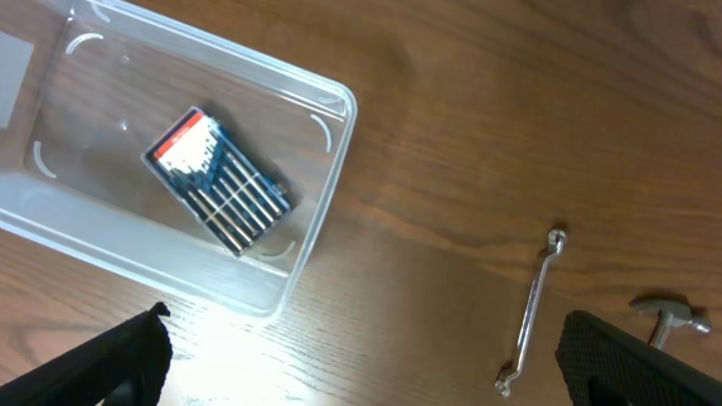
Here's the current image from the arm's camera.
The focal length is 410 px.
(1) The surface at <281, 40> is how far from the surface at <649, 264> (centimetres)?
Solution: 40.4 centimetres
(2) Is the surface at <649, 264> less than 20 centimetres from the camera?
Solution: no
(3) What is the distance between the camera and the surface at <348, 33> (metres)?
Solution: 0.381 metres
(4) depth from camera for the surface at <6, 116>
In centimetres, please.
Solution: 37.2 centimetres
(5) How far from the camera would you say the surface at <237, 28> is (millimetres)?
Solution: 385 millimetres
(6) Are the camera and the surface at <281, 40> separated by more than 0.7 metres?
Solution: no
